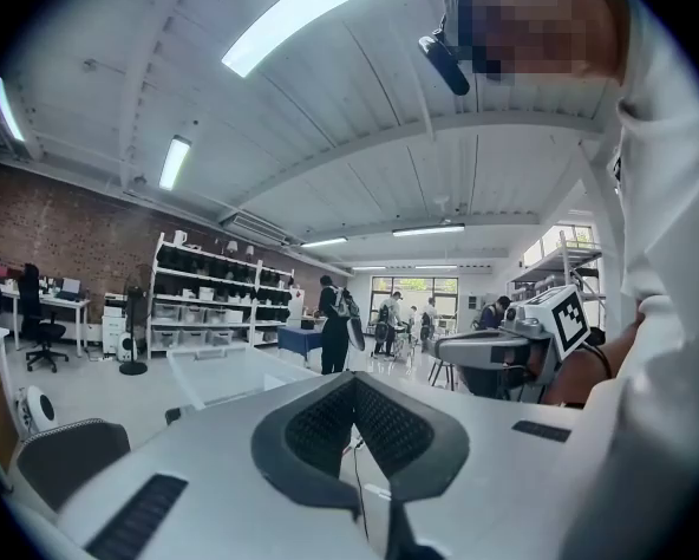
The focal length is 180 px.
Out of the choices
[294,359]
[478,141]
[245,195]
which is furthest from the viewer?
[294,359]

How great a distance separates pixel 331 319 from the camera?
2.290 m

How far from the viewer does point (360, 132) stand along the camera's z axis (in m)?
1.518

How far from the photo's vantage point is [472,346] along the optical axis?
16.6 cm

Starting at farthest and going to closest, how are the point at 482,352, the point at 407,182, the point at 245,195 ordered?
the point at 245,195 → the point at 407,182 → the point at 482,352

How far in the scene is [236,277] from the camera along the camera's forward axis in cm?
331.3

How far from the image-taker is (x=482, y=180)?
1837mm

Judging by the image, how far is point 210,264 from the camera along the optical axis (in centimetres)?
286.0

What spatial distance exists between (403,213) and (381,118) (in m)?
1.877

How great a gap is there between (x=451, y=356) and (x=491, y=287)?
19.681 feet

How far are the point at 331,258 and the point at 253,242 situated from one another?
2.273 metres

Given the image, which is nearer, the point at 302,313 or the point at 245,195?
the point at 245,195

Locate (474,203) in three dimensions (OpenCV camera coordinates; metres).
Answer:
(1.976, -1.216, 2.377)

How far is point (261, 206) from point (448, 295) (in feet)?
17.143

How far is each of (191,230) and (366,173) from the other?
3555 millimetres

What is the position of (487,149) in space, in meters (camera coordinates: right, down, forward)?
(1.454, -1.388, 1.358)

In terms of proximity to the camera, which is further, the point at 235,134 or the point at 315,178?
the point at 315,178

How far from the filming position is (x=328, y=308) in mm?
2265

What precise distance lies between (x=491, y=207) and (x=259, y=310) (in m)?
5.038

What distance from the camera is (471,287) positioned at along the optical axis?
4.760 m

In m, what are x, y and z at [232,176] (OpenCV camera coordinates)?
(-1.774, -1.568, 2.196)

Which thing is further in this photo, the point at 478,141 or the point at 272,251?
the point at 272,251

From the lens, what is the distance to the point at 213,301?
2796mm
